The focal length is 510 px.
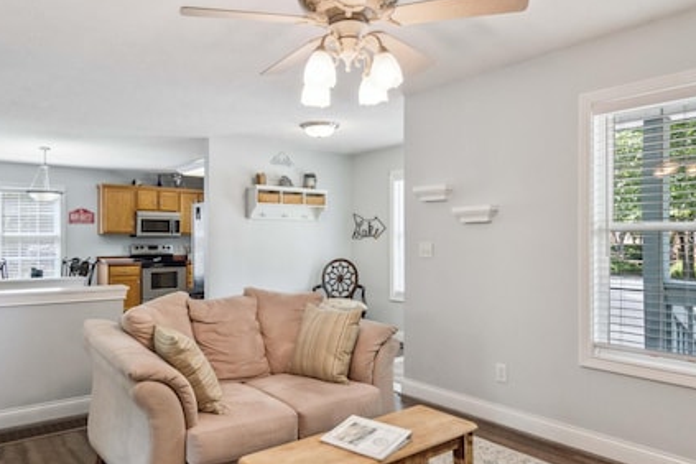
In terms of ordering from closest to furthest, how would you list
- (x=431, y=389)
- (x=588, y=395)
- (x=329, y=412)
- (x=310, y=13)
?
(x=310, y=13), (x=329, y=412), (x=588, y=395), (x=431, y=389)

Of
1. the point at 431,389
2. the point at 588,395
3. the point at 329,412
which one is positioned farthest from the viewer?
the point at 431,389

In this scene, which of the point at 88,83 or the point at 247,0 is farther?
the point at 88,83

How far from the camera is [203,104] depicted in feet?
14.2

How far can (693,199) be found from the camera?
2.95 meters

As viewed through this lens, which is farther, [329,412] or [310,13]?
[329,412]

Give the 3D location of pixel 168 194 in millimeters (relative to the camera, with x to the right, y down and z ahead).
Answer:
(-2974, -603, 8153)

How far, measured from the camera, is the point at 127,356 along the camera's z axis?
214cm

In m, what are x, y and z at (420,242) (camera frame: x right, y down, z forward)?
(0.56, 0.10, 4.17)

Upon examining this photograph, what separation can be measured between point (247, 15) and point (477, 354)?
2791mm

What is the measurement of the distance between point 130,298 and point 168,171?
242cm

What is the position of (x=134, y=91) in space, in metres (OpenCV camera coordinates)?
(-1.70, -1.10, 3.92)

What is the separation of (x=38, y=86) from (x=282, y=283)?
3.34 meters

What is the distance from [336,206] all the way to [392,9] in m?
4.74

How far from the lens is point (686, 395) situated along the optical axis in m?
2.83

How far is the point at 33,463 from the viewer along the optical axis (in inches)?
106

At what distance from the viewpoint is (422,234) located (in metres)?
4.16

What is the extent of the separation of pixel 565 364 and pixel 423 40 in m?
2.17

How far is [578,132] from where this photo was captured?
3.30m

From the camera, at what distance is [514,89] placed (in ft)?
11.9

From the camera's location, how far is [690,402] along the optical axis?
111 inches

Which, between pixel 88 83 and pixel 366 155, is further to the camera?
pixel 366 155

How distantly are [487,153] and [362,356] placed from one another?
1.73 meters
